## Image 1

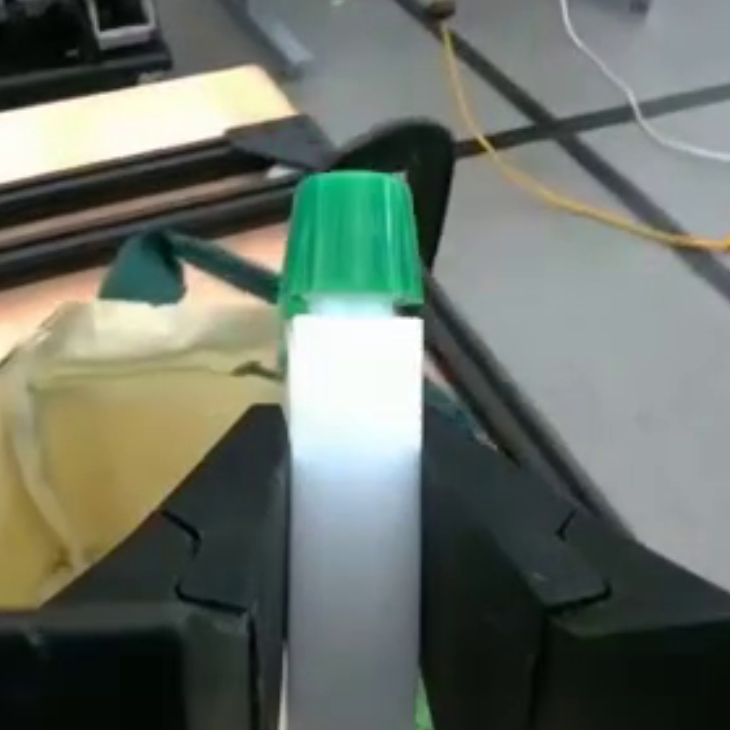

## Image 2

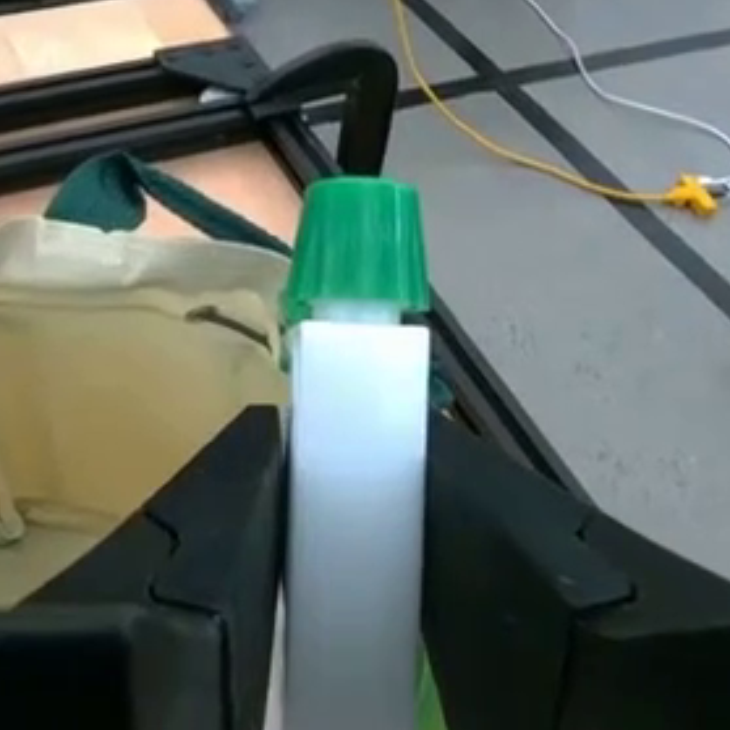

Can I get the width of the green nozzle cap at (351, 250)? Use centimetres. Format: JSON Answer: {"result_cm": 1.5}
